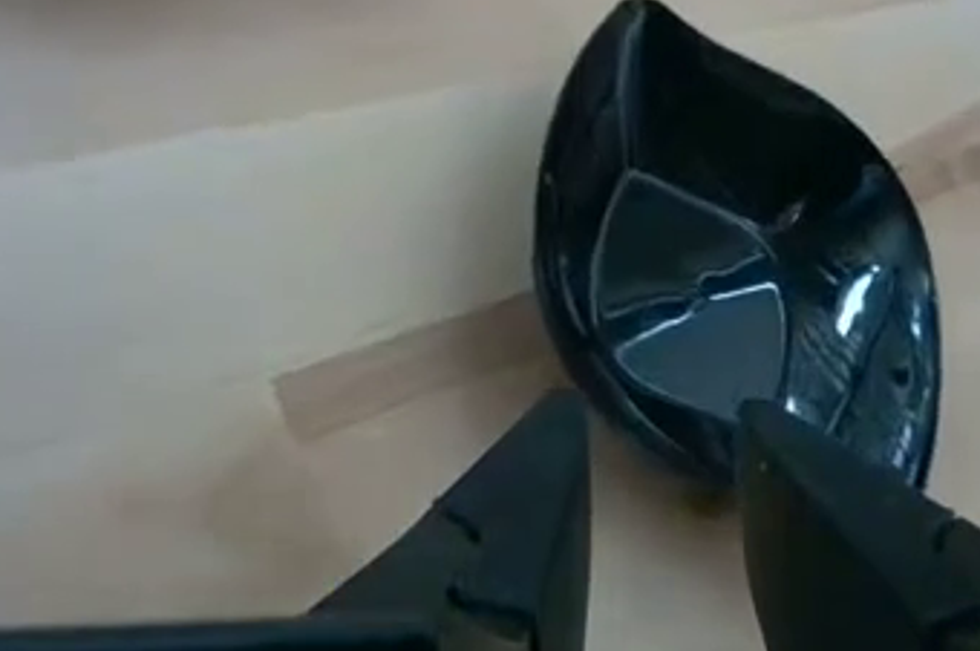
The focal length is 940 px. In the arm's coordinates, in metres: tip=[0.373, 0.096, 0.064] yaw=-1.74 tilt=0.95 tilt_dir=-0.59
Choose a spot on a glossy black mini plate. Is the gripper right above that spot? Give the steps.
Glossy black mini plate: pixel (733, 269)
Going straight down, the gripper lands at: (490, 529)
Error right in the image ≈ 0.041 m
Error up in the image ≈ 0.051 m
Image right, in the arm's axes = (cos(yaw), sin(yaw)) = (cos(-1.74), sin(-1.74)) = (-0.168, -0.986)
Image up, in the arm's axes = (-sin(yaw), cos(yaw)) = (0.986, -0.168)
Move = error right * image right + error up * image up = 0.041 * (-0.168, -0.986) + 0.051 * (0.986, -0.168) = (0.043, -0.049) m
New position = tip + move = (0.373, 0.096) + (0.043, -0.049) = (0.416, 0.047) m
Length of the move = sqrt(0.043^2 + (-0.049)^2) = 0.065 m
Lined up (within 0.02 m)? 0.065 >= 0.02, so no
